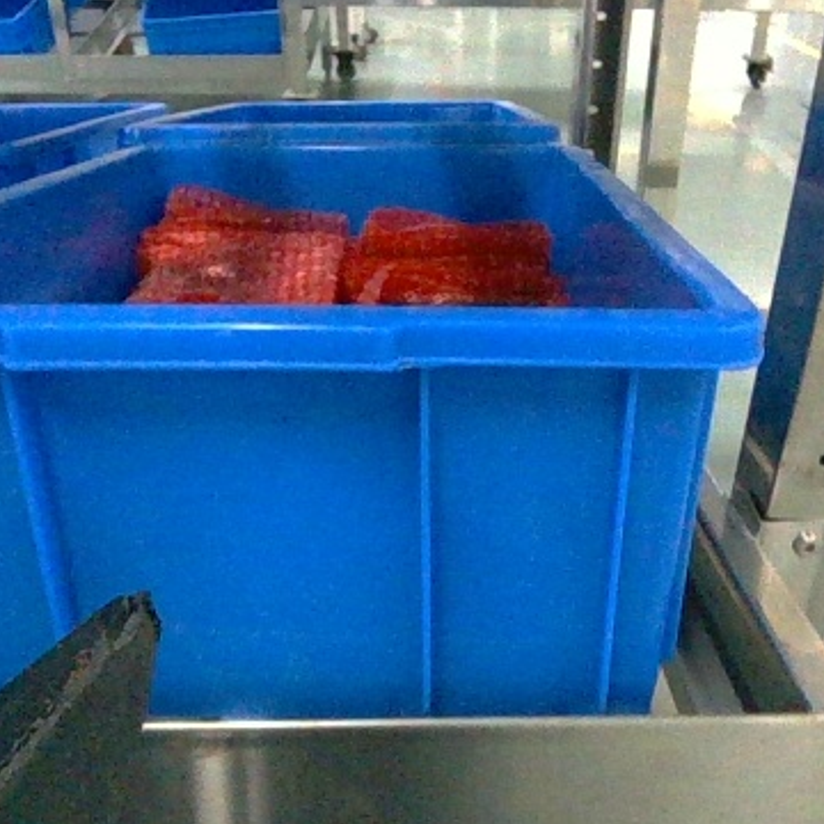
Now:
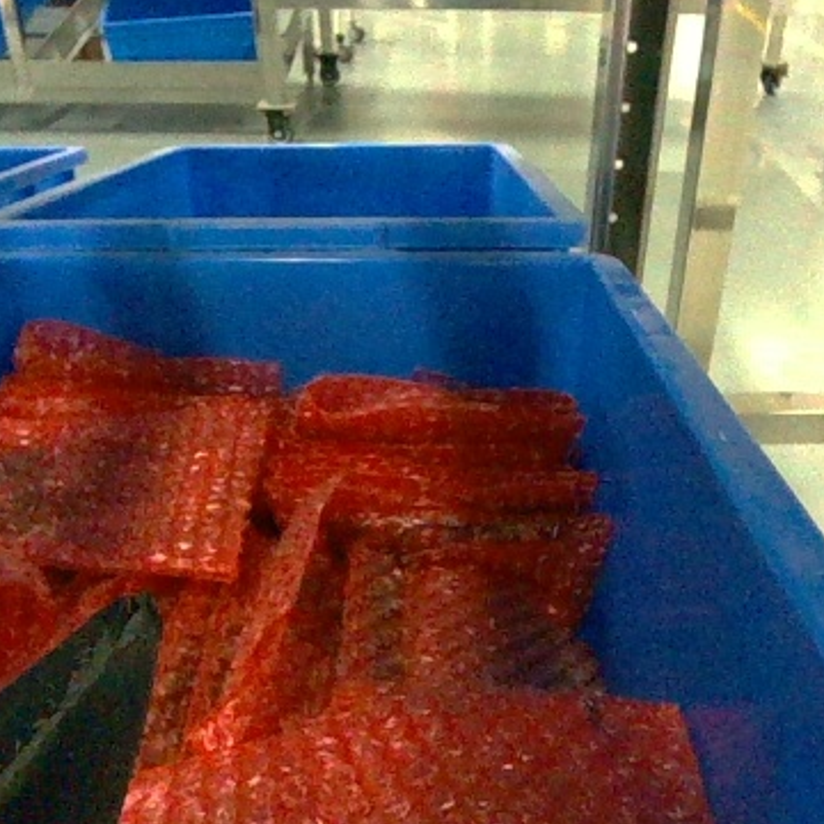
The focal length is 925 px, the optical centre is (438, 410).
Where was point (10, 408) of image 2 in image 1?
[167, 238]
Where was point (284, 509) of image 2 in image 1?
[357, 287]
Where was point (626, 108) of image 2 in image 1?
[597, 61]
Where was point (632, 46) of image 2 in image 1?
[602, 12]
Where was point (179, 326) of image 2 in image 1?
[274, 195]
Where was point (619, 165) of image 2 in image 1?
[593, 107]
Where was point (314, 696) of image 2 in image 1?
hidden
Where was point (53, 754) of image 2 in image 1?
on the gripper
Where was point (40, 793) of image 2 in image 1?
on the gripper
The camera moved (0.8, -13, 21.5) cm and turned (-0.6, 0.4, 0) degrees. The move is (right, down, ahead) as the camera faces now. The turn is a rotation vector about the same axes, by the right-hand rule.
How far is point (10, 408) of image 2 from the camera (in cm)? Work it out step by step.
Match in image 1: (167, 238)
Lens distortion: small
Corrected for the turn = (167, 238) rotated by (0.6, -0.4, 0) degrees = (159, 228)
Shift in y = 228 − 408 = -180 px
Pixels from centre = 228 − 410 = -182 px
Depth = (focal length × move down − pixels from centre × move ahead) / shift = (925 × (-13) − (-182) × 21.5) / (-180) = (-12025 − (-3913)) / (-180) = -8112 / (-180) = 45.1 cm
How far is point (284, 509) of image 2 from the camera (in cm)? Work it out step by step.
Match in image 1: (357, 287)
Lens distortion: small
Corrected for the turn = (357, 287) rotated by (0.6, -0.4, 0) degrees = (350, 277)
Shift in y = 277 − 509 = -232 px
Pixels from centre = 277 − 410 = -133 px
Depth = (focal length × move down − pixels from centre × move ahead) / shift = (925 × (-13) − (-133) × 21.5) / (-232) = (-12025 − (-2859.5)) / (-232) = -9165.5 / (-232) = 39.5 cm
